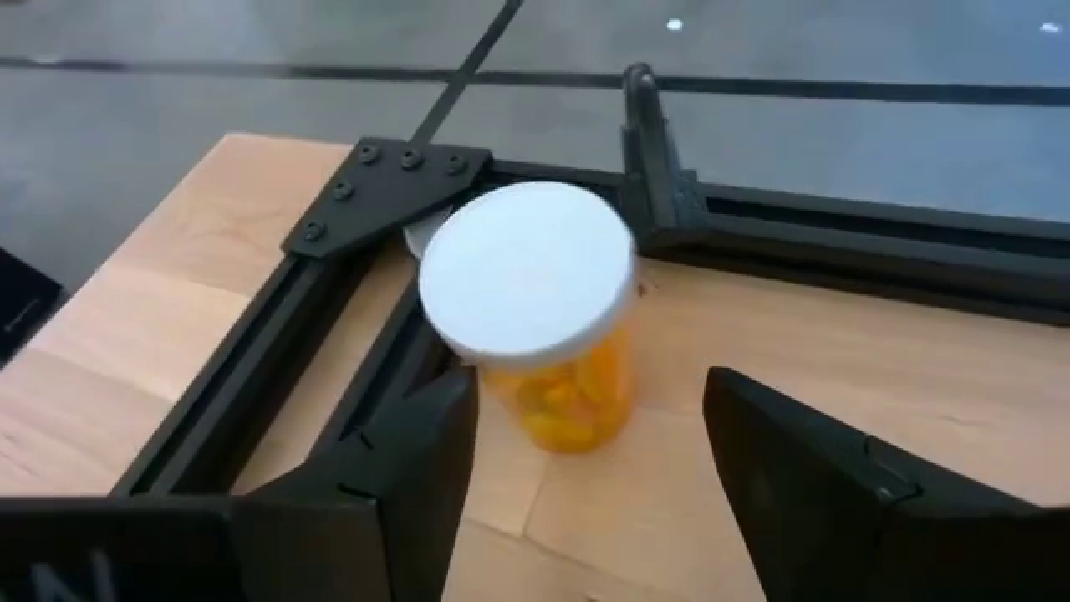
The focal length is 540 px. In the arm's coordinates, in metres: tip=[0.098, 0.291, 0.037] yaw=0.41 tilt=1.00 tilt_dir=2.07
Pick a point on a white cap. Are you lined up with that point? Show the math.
White cap: at (529, 256)
Where the gripper would land if it went straight down: (604, 485)
Gap right in the picture ≈ -0.010 m
Gap up in the picture ≈ 0.027 m
Picture right, in the arm's axes = (cos(yaw), sin(yaw)) = (cos(0.41), sin(0.41)) = (0.917, 0.399)
Picture up, in the arm's axes = (-sin(yaw), cos(yaw)) = (-0.399, 0.917)
Move = gap right · picture right + gap up · picture up = -0.010 · (0.917, 0.399) + 0.027 · (-0.399, 0.917) = (-0.020, 0.021) m
New position = tip + move = (0.098, 0.291) + (-0.020, 0.021) = (0.078, 0.312) m
Distance to move = √((-0.020)² + 0.021²) = 0.029 m
Lined up (within 0.02 m)? 0.029 ≥ 0.02, so no
